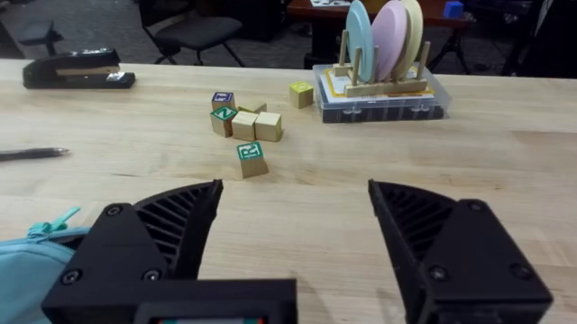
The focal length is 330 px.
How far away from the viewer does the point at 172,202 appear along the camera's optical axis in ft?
0.50

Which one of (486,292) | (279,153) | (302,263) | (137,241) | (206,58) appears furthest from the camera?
(206,58)

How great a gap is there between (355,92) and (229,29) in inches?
69.04

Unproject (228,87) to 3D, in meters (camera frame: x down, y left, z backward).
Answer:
(-0.124, 0.114, -0.587)

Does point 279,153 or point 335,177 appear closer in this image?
point 335,177

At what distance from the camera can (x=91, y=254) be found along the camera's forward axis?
0.12 meters

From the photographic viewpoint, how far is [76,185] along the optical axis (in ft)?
1.31

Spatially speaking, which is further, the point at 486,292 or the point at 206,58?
the point at 206,58

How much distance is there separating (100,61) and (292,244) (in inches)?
18.60

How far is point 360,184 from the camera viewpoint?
40.1 cm

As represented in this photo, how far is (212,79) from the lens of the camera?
612mm

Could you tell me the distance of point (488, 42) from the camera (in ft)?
9.29

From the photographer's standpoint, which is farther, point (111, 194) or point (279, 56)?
point (279, 56)

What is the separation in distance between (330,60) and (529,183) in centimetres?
116.9

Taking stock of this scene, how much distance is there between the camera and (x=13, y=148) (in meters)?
0.45

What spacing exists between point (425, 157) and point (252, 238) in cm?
25.6

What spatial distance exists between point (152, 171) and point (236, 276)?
0.19 meters

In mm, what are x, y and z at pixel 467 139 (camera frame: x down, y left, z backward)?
(-26, -250, -471)

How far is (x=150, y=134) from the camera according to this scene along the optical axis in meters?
0.48

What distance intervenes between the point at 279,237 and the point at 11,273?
216 mm

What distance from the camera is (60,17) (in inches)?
132.02

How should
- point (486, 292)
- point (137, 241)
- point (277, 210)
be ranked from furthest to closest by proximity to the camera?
point (277, 210), point (137, 241), point (486, 292)

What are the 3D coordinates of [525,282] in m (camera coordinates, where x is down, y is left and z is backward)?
(0.039, -0.072, -0.102)
